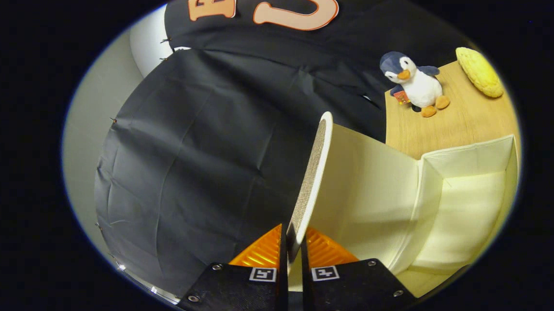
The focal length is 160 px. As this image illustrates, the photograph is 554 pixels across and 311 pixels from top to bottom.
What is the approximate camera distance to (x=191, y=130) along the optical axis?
670mm

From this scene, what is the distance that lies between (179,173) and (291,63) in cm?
79.7

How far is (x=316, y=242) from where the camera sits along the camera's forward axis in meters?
0.098

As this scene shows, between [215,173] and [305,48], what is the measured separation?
2.494ft

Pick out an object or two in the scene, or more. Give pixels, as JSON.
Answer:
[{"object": "plush penguin", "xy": [415, 84]}, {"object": "cream storage box", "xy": [466, 161]}, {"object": "wooden table", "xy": [427, 130]}]

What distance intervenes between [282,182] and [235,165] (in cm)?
22.1

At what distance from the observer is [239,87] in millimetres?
720

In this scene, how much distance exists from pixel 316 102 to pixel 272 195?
555 millimetres

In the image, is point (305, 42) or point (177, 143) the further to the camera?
point (177, 143)

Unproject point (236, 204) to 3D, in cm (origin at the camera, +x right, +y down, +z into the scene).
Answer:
(-17.4, 23.8, 63.2)

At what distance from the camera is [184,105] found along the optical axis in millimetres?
685

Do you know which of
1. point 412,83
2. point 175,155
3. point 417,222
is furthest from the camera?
point 175,155

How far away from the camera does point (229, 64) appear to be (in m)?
0.695

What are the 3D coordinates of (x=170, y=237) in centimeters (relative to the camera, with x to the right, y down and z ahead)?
(-53.6, 44.6, 54.0)

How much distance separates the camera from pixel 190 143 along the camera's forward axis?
25.90 inches

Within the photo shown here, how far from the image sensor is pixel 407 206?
16.2 cm

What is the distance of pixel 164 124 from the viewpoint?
651 mm

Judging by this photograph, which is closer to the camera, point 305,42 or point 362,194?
point 362,194
